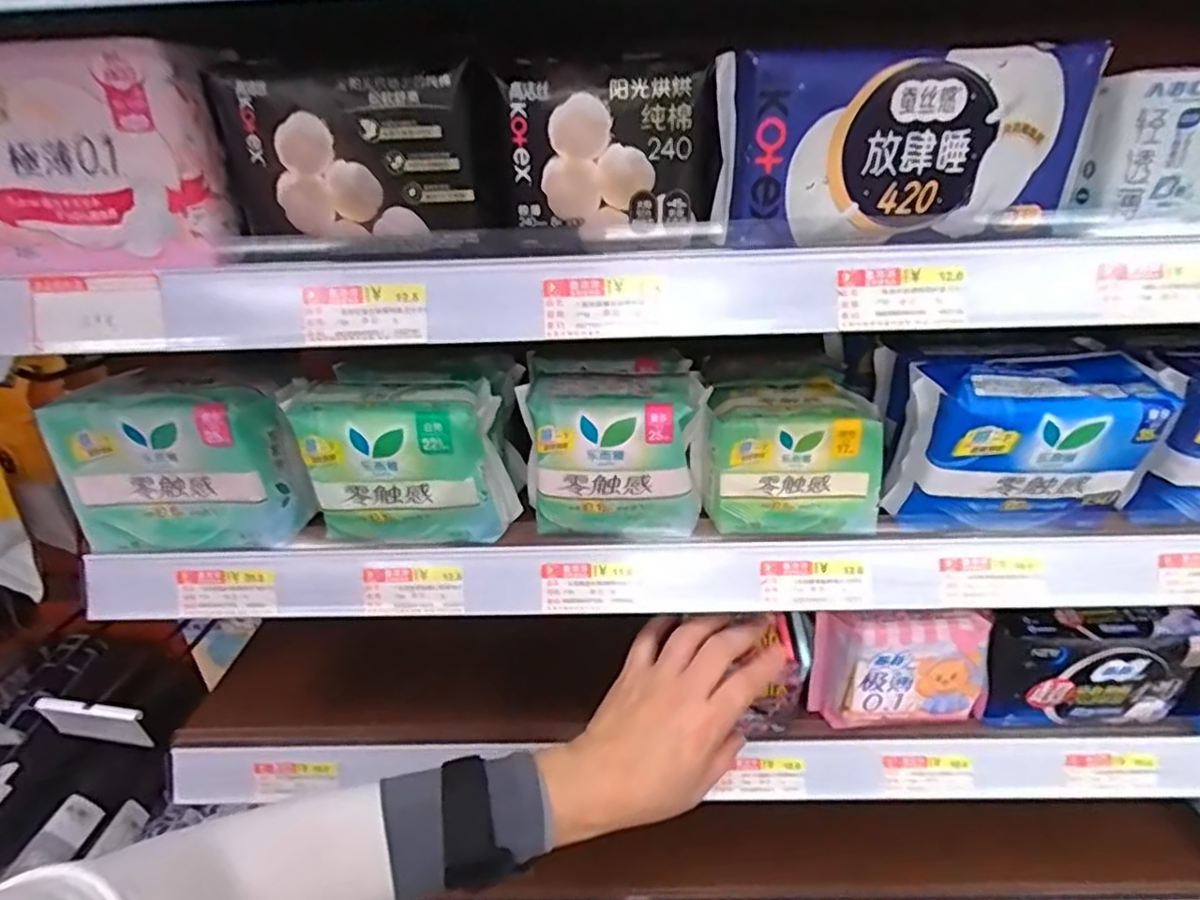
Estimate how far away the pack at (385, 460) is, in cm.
41.9
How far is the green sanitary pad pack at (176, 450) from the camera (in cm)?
43.5
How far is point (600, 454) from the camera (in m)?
0.386
